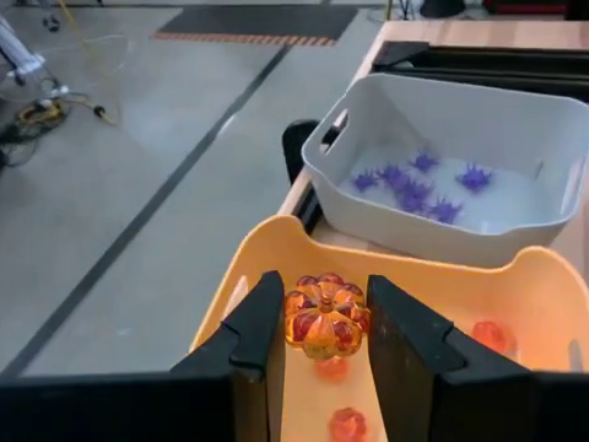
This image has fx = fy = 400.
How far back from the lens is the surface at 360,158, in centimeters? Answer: around 41.5 centimeters
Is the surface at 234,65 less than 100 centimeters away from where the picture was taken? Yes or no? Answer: no
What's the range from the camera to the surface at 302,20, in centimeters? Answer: around 264.7 centimeters
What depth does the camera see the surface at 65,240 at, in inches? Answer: around 64.6 inches
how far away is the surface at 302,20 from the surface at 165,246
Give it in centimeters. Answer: around 190.5 centimeters
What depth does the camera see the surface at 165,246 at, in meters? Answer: around 1.516 meters
